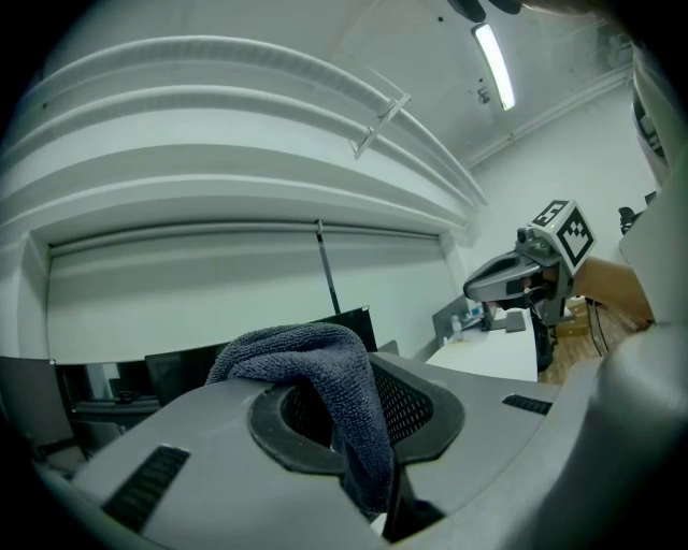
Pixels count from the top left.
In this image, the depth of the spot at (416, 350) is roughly 1.225 m.
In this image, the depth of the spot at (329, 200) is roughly 0.882 m.
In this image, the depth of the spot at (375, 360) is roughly 0.094 m.
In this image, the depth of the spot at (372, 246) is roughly 1.272 m.
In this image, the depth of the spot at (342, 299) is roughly 0.994 m.
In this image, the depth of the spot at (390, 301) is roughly 1.214 m.
